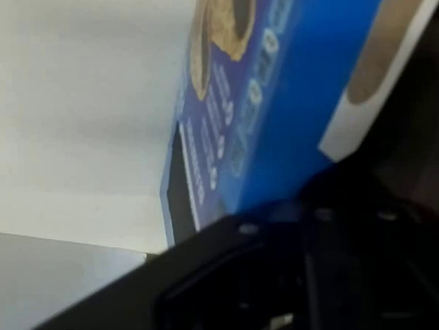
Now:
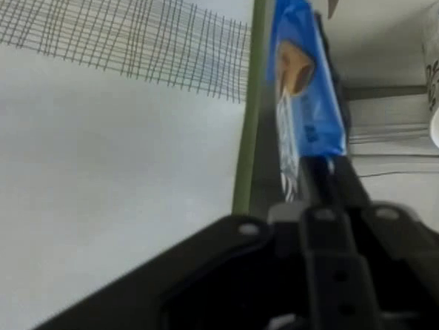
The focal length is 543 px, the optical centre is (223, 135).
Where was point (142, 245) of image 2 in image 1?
out of view
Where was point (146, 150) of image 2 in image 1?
out of view
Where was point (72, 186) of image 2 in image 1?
out of view
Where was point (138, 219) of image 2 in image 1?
out of view
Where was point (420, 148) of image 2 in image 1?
out of view
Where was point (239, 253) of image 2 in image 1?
on the gripper
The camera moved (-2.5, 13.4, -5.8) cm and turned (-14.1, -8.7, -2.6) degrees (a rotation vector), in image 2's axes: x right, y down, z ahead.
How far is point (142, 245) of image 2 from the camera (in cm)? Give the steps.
Same point in image 1: out of view, so can't triangulate
Depth ≈ 25.7 cm
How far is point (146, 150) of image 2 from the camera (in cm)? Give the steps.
Same point in image 1: out of view, so can't triangulate
Depth ≈ 27.8 cm
